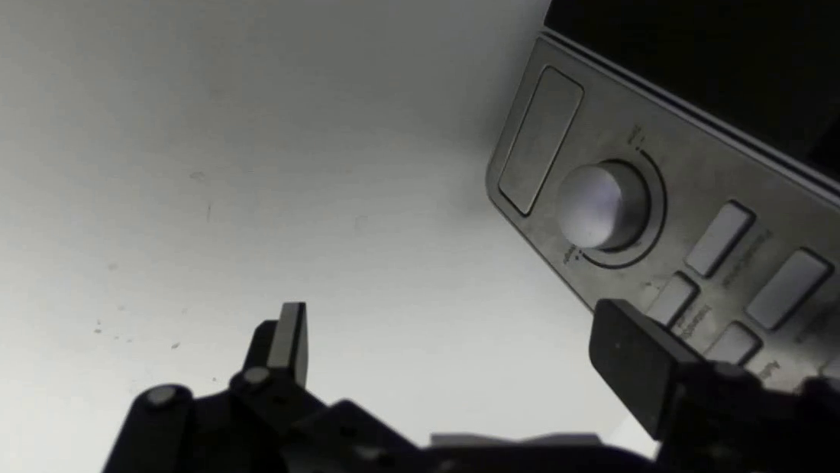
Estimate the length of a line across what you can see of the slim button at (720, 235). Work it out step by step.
Actual size: about 2.2 cm
Edges: (696, 271), (741, 207)
Size in the image = sqrt((741 - 696)^2 + (271 - 207)^2) = 78 px
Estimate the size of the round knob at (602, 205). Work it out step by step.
Actual size: about 3.0 cm
Edges: (557, 205), (648, 205)
Size in the image = 648 - 557 = 91 px
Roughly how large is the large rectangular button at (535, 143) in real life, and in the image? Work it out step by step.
Actual size: about 5.8 cm
Edges: (511, 201), (565, 76)
Size in the image = sqrt((565 - 511)^2 + (201 - 76)^2) = 136 px
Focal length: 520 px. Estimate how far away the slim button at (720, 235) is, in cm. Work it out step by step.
Distance = focal length * actual size / size in the image = 520 * 2.2 / 78 = 14.7 cm
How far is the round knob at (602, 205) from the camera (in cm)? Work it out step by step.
Distance = focal length * actual size / size in the image = 520 * 3.0 / 91 = 17.1 cm
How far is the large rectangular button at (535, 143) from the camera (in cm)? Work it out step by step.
Distance = focal length * actual size / size in the image = 520 * 5.8 / 136 = 22.2 cm
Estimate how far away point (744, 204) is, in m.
0.146
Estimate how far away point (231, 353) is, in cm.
30.6
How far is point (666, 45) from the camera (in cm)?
16.6
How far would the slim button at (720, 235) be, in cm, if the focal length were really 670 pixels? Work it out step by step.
Distance = focal length * actual size / size in the image = 670 * 2.2 / 78 = 18.9 cm
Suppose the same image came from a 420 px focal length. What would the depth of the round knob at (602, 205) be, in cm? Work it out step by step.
Distance = focal length * actual size / size in the image = 420 * 3.0 / 91 = 13.8 cm
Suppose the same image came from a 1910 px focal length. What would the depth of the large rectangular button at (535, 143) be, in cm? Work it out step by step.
Distance = focal length * actual size / size in the image = 1910 * 5.8 / 136 = 81.5 cm
